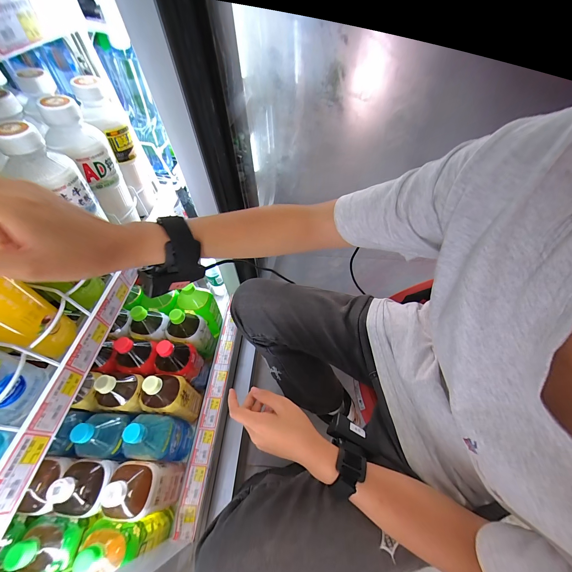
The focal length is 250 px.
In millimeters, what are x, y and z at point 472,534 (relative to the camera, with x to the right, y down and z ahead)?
(204, 271, 275)

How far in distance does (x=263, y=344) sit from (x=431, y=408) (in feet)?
1.075

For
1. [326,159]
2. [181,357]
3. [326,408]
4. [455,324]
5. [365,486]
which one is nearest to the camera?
[455,324]

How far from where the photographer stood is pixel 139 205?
467 mm

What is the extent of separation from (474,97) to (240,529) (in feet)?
2.249

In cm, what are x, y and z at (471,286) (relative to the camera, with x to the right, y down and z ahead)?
(15.7, 0.1, 21.3)

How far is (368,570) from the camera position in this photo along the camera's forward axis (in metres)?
0.291

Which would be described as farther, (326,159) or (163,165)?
(163,165)

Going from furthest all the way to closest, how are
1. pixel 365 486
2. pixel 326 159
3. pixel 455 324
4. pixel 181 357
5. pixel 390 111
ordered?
pixel 181 357
pixel 326 159
pixel 390 111
pixel 365 486
pixel 455 324

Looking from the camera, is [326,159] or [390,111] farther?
[326,159]

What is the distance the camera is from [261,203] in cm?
126.7

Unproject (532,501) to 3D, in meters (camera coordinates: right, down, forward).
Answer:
(0.185, 0.161, 0.189)

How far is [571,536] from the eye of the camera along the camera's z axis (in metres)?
0.168

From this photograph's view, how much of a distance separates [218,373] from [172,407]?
0.182 m

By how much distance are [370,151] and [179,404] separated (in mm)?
606

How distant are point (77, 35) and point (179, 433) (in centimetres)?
69.0

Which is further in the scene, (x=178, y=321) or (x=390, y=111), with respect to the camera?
(x=178, y=321)

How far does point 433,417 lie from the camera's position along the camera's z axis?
34.0cm

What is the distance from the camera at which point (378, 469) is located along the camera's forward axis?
0.325 m

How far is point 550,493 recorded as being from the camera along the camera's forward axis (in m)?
0.184

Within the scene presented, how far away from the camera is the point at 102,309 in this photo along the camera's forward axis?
1.213ft

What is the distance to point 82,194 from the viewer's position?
12.65 inches

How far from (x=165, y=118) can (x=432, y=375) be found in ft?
1.890
